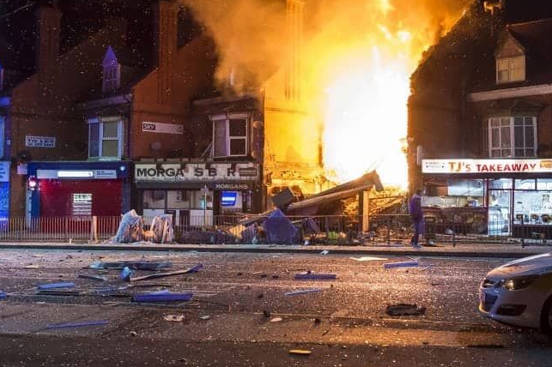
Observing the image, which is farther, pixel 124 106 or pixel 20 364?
pixel 124 106

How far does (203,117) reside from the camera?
3486cm

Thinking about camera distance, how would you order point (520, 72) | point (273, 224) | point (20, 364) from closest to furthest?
point (20, 364)
point (273, 224)
point (520, 72)

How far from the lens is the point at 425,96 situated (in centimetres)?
3071

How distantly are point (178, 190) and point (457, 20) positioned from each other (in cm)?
1640

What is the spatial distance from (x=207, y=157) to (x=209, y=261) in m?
15.8

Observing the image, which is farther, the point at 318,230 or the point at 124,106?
the point at 124,106

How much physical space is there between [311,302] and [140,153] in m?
24.1

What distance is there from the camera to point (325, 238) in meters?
23.3

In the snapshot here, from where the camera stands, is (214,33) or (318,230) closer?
(318,230)

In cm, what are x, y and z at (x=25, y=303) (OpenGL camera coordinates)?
(-408, -194, -1115)

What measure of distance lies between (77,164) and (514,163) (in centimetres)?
2088

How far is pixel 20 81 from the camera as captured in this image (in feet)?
115

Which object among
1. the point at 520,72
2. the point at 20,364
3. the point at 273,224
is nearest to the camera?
the point at 20,364

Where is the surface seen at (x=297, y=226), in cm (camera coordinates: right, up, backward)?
(76, -152, -2394)

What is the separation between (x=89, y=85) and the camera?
3751 centimetres

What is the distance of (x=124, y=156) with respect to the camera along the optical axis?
33608mm

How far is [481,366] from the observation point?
22.1ft

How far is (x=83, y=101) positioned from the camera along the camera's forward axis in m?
36.2

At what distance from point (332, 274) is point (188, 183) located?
62.7 ft

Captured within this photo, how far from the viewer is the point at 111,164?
33.6 meters

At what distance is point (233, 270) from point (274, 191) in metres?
15.8

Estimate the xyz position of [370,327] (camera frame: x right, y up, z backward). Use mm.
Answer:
(1219, -1848, -8755)
